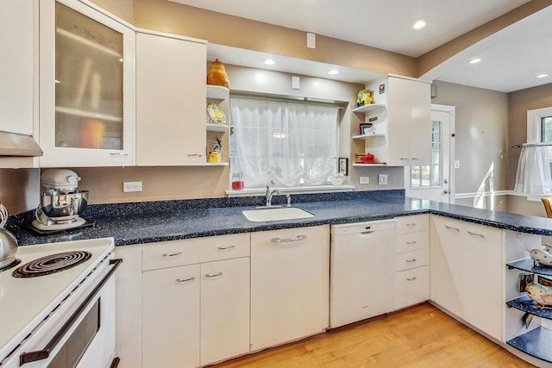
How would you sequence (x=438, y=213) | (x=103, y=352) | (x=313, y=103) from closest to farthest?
(x=103, y=352) < (x=438, y=213) < (x=313, y=103)

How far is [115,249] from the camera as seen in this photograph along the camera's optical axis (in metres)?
1.34

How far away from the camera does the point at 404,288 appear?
2.13 metres

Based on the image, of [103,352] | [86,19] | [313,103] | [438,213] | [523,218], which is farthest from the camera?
[313,103]

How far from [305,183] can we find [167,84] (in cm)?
166

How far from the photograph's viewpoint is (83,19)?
139cm

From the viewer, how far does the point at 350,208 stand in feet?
7.29

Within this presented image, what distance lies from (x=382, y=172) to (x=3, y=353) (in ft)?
10.3

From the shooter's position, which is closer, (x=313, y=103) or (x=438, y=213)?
(x=438, y=213)

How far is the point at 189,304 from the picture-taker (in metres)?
1.47

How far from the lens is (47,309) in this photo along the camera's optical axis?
745 mm

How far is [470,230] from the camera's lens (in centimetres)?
187

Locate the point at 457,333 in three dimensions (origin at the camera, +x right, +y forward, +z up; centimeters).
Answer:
(144, 190, -119)

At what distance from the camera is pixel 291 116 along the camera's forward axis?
264 centimetres

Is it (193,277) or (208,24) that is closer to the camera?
(193,277)

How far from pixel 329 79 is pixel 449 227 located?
1895 mm

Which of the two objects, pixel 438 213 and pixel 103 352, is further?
pixel 438 213

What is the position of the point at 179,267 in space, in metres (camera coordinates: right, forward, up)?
(-0.58, 1.45, -0.51)

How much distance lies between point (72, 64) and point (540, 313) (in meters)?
3.28

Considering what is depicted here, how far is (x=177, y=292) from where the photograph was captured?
145cm

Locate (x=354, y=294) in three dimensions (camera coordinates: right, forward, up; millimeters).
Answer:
(630, 1907, -882)

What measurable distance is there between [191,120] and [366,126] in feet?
6.29

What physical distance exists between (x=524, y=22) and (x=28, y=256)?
362 centimetres
